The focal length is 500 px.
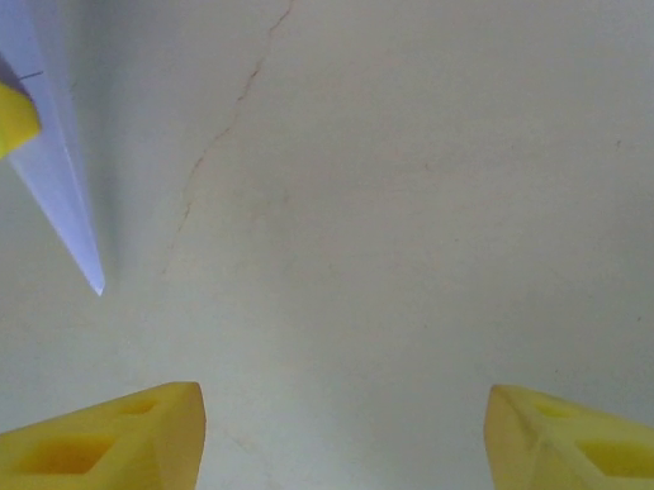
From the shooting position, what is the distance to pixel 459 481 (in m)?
0.152

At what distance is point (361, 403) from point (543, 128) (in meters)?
0.104

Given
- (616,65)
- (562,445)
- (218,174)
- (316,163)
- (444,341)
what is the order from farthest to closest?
(218,174), (316,163), (444,341), (616,65), (562,445)

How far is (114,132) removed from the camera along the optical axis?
0.238m

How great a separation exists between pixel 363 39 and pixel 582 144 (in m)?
0.078

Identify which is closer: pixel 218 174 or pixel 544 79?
pixel 544 79

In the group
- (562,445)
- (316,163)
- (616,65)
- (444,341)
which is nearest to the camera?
(562,445)

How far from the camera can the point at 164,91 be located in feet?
0.717

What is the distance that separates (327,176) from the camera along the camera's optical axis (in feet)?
0.571

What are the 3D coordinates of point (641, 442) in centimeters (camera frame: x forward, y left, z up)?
(7.0, -4.5, -2.8)

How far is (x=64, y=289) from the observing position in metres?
0.264

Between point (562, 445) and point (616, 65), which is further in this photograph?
point (616, 65)

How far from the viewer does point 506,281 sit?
0.142 meters

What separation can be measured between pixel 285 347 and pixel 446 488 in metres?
0.071

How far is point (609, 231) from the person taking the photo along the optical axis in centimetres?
12.8

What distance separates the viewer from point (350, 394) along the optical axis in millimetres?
171

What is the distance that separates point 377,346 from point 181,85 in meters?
0.137

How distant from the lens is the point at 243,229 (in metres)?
0.195

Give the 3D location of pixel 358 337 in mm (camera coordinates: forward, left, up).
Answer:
(169, -11, -31)

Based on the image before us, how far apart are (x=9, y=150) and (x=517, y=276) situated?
0.173m

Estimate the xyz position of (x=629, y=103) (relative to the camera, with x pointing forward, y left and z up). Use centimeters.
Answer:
(12.4, -7.8, 3.7)

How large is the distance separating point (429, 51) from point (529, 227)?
0.206 ft

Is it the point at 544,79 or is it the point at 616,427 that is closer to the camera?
the point at 616,427
